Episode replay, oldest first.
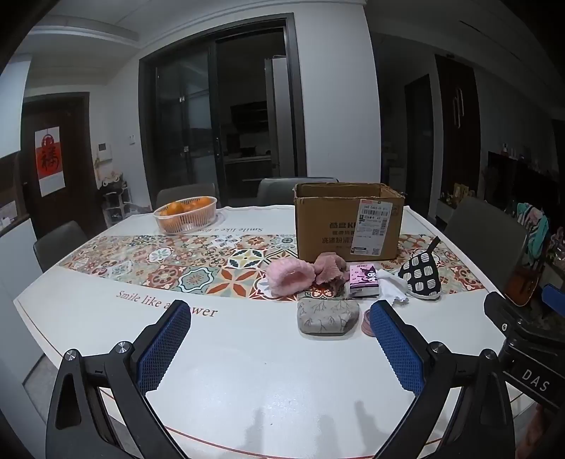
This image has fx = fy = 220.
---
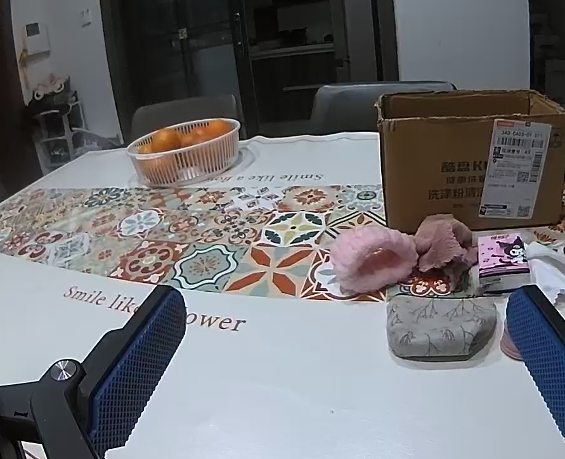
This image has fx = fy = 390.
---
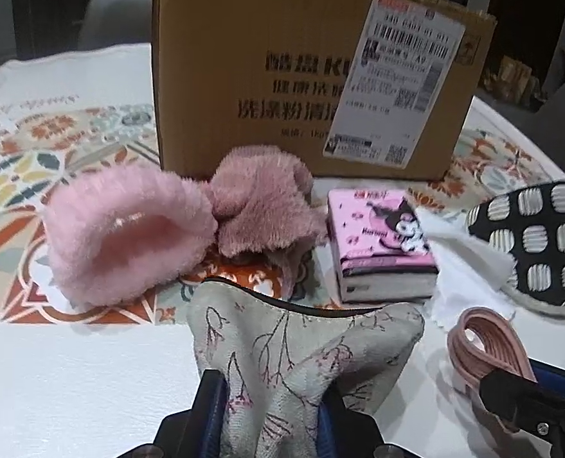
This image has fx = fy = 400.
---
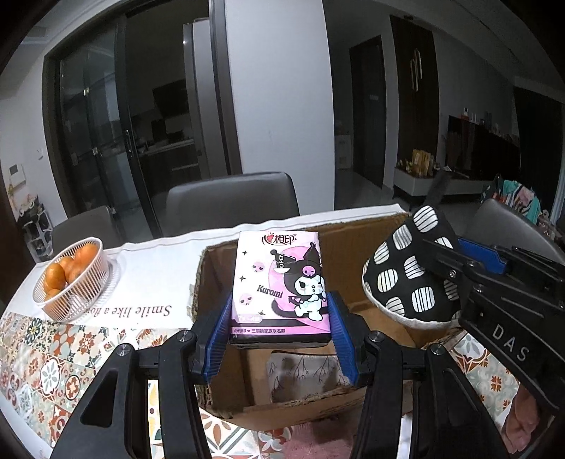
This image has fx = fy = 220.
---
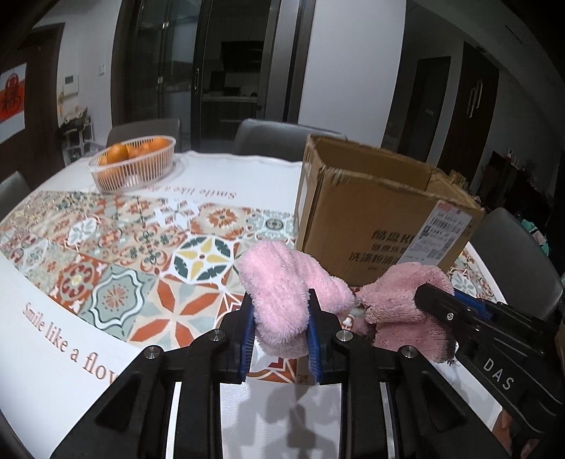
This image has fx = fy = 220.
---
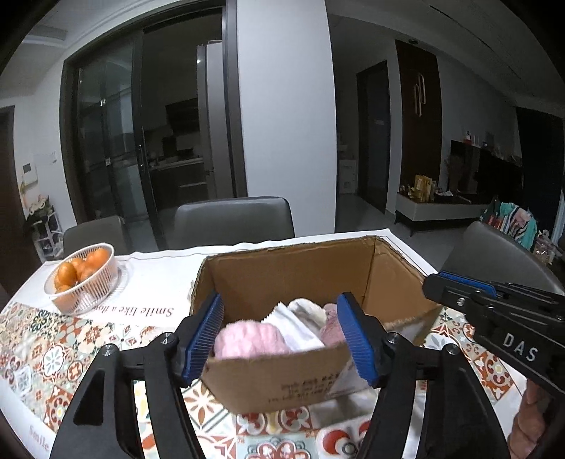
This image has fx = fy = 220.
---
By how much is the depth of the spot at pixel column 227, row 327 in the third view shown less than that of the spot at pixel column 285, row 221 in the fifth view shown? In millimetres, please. 248 mm
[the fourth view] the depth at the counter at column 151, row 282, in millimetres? 383 mm
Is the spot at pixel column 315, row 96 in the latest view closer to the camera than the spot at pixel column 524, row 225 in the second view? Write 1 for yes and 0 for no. 0
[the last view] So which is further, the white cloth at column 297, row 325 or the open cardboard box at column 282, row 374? the white cloth
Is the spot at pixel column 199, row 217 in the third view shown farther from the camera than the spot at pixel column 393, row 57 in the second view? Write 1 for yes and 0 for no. 0
